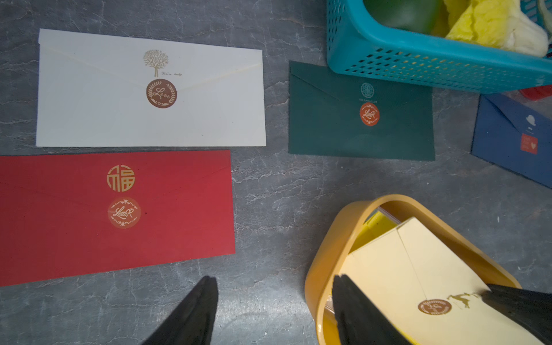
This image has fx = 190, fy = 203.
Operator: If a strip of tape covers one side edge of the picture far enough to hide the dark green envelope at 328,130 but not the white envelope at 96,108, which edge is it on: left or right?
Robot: Right
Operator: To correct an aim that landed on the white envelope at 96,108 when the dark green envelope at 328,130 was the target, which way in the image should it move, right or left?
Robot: Right
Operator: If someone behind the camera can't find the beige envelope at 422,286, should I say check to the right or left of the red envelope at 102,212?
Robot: Right
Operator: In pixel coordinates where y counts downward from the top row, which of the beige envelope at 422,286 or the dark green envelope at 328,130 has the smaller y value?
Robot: The dark green envelope
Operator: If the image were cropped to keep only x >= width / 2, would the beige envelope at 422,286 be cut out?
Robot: No
